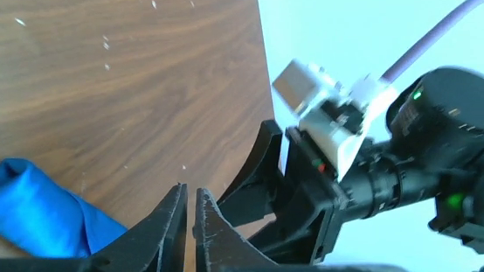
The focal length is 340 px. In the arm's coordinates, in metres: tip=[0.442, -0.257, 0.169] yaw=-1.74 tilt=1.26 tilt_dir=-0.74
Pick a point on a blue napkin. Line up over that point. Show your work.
Blue napkin: pixel (21, 204)
Going straight down, the gripper lands at: (28, 184)
Offset right in the picture ≈ -0.002 m
Offset up in the picture ≈ -0.013 m
Picture right, in the arm's axes = (cos(yaw), sin(yaw)) = (cos(-1.74), sin(-1.74)) = (-0.168, -0.986)
Picture up, in the arm's axes = (-sin(yaw), cos(yaw)) = (0.986, -0.168)
Move = offset right · picture right + offset up · picture up = -0.002 · (-0.168, -0.986) + (-0.013) · (0.986, -0.168) = (-0.012, 0.004) m
Target = tip + move = (0.442, -0.257) + (-0.012, 0.004) = (0.430, -0.253) m
Length of the move = √((-0.012)² + 0.004²) = 0.013 m
Lined up before moving (within 0.02 m)? 0.013 < 0.02, so yes
